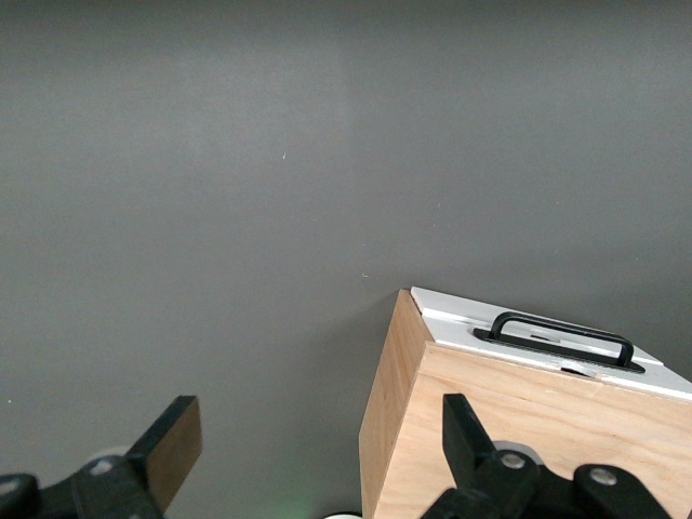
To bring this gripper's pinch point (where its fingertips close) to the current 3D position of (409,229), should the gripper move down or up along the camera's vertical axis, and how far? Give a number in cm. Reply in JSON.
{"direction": "up", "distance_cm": 11.2}

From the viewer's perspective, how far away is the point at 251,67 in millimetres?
556

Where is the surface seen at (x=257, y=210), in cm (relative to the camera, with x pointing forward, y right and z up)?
(59.6, -13.0, 7.7)

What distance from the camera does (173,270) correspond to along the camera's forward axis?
613 millimetres

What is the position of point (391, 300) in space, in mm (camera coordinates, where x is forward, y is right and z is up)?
(626, 63, -53)

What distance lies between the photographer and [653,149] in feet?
1.92

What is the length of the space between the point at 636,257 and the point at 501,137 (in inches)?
10.80

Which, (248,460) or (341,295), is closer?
(341,295)

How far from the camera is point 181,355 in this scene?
640 millimetres

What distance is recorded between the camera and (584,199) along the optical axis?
599mm

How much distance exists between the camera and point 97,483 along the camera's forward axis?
0.10m

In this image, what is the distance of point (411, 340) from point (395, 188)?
0.732 ft

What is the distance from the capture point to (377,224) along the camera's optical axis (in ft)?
1.98

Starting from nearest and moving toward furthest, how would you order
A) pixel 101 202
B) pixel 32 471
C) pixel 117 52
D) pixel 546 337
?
1. pixel 546 337
2. pixel 117 52
3. pixel 101 202
4. pixel 32 471

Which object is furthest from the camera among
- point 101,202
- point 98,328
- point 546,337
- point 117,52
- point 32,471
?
point 32,471

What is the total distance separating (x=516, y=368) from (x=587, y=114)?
15.04 inches

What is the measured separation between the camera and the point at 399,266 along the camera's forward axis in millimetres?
616

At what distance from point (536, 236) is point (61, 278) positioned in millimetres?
701

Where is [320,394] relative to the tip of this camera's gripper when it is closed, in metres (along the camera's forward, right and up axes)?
(0.492, -0.035, -0.142)

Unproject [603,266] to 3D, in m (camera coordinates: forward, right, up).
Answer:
(0.619, 0.379, -0.004)

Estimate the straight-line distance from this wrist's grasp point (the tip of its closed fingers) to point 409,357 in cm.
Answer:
32.2

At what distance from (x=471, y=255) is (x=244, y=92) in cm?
39.2

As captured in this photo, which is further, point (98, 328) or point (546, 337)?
point (98, 328)

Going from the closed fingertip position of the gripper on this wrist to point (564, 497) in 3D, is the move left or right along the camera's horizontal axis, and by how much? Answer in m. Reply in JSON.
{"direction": "right", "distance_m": 0.061}

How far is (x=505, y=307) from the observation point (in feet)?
2.07

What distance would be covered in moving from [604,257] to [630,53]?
0.28m
